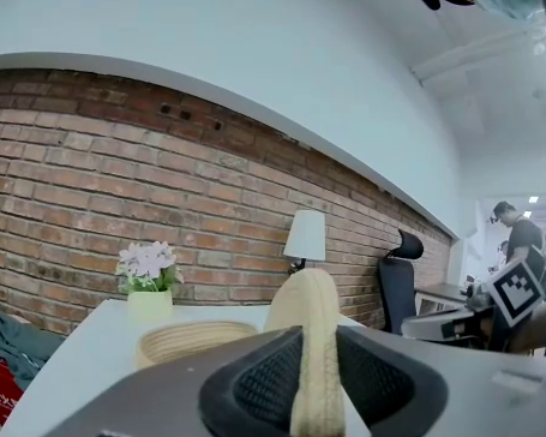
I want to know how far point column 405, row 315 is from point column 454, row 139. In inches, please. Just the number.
100.4
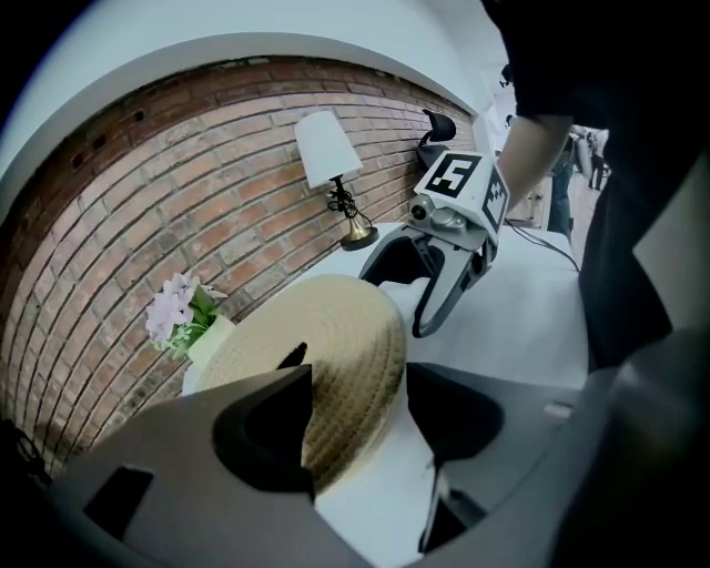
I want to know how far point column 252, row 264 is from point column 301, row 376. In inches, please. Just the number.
17.3
